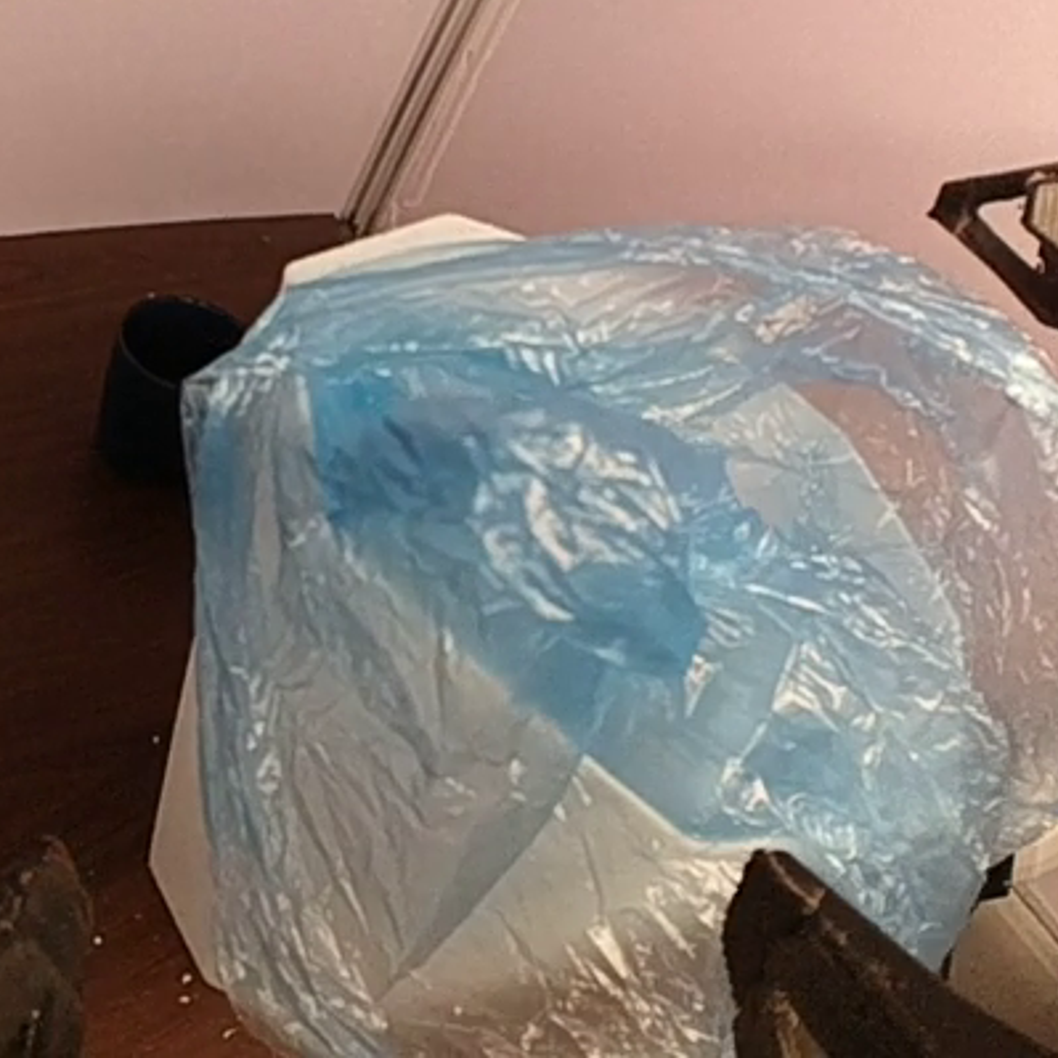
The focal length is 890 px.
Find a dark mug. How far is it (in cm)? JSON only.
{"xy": [168, 335], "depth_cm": 54.3}
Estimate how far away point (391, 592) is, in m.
0.15
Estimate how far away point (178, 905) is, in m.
0.35
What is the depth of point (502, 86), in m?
0.80
